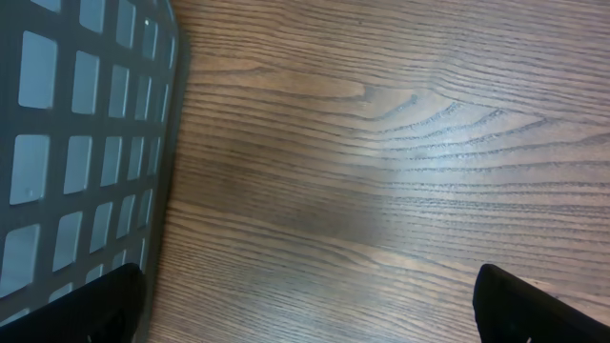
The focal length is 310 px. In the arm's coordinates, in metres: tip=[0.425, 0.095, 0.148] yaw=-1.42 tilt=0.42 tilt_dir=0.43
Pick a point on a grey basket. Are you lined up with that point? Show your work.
Grey basket: pixel (91, 87)
Going straight down, the gripper lands at: (328, 204)
Gap right in the picture: about -0.104 m
Gap up in the picture: about 0.068 m
Picture right, in the arm's axes = (cos(yaw), sin(yaw)) = (cos(-1.42), sin(-1.42)) = (0.150, -0.989)
Picture up, in the arm's axes = (-sin(yaw), cos(yaw)) = (0.989, 0.150)
Move = gap right * picture right + gap up * picture up = -0.104 * (0.150, -0.989) + 0.068 * (0.989, 0.150) = (0.052, 0.113) m
Goal = tip + move = (0.425, 0.095) + (0.052, 0.113) = (0.477, 0.208) m
Distance to move = sqrt(0.052^2 + 0.113^2) = 0.124 m
Lined up (within 0.02 m)? 0.124 >= 0.02, so no
